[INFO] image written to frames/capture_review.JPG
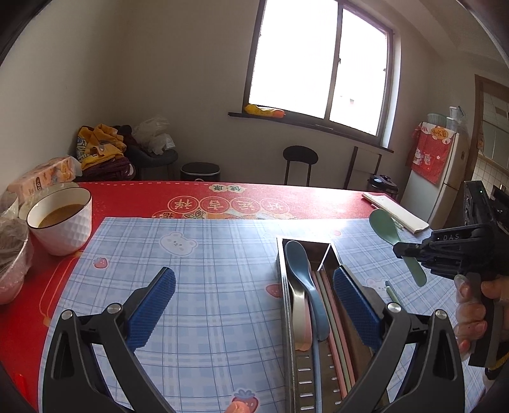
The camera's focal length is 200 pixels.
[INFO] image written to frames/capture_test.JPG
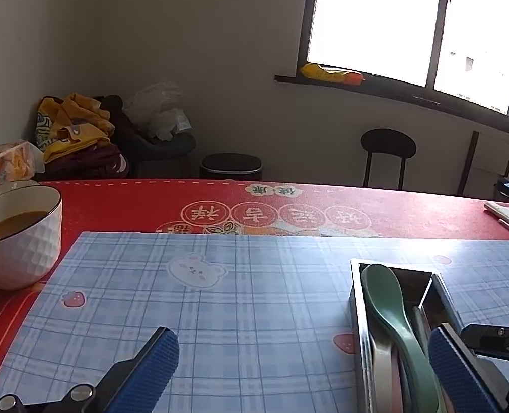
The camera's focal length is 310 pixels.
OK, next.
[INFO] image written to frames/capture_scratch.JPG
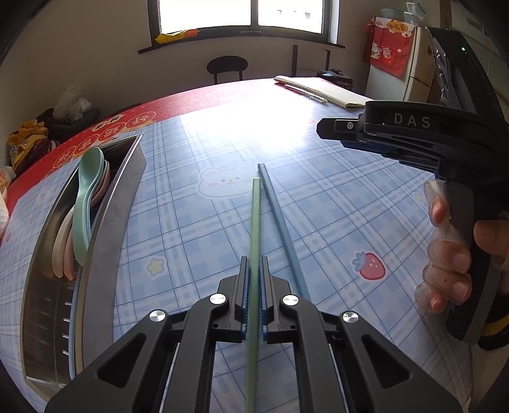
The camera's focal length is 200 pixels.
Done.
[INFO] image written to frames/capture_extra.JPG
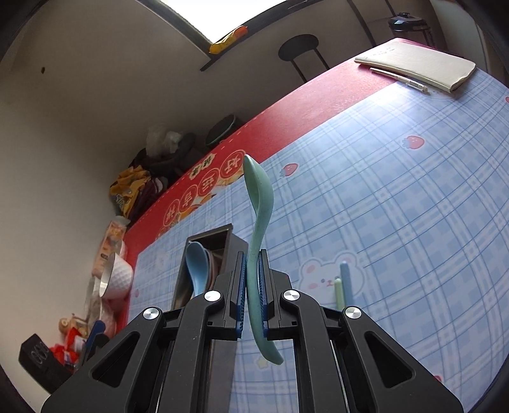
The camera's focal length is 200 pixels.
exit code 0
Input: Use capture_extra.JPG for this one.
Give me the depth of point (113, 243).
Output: 27.5 in.
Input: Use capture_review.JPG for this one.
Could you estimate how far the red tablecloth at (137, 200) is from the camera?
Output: 16.1 in.
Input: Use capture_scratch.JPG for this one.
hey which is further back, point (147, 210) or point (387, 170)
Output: Point (387, 170).
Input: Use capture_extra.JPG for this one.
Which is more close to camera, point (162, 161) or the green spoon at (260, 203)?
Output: The green spoon at (260, 203).
